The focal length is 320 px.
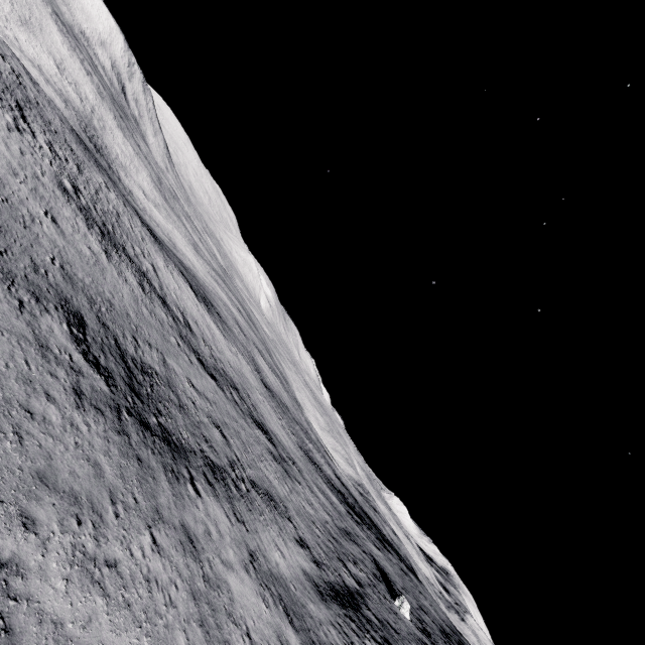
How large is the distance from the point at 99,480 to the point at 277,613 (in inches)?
382

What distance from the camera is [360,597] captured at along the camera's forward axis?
23.7 meters

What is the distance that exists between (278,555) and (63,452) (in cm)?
1293

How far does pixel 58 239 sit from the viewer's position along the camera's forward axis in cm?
1755

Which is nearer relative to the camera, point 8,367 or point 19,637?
point 19,637

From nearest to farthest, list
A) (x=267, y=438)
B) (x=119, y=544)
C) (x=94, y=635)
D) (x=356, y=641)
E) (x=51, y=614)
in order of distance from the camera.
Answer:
(x=51, y=614) < (x=94, y=635) < (x=119, y=544) < (x=356, y=641) < (x=267, y=438)

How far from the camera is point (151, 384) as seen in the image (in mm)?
16953

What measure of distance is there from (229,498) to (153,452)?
534cm

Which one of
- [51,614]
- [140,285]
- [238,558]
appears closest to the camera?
[51,614]

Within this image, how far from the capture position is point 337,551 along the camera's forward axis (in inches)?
1060

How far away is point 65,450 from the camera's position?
9.30 metres

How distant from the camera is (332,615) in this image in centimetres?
1789

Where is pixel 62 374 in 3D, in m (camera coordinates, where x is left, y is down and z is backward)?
(9.15, 1.83, -11.38)

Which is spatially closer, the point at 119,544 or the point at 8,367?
the point at 119,544

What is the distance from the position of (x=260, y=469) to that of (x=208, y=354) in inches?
520

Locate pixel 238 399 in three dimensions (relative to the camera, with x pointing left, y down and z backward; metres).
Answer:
(8.37, 7.67, -32.09)

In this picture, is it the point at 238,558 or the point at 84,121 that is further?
the point at 84,121

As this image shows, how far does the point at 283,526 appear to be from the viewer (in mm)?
20594

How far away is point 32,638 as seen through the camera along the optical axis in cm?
599

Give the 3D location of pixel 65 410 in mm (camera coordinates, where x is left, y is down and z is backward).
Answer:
(8246, 2824, -10328)

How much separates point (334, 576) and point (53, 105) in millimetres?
52072

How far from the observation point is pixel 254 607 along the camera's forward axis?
12484 millimetres

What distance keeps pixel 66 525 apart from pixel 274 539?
13.0m
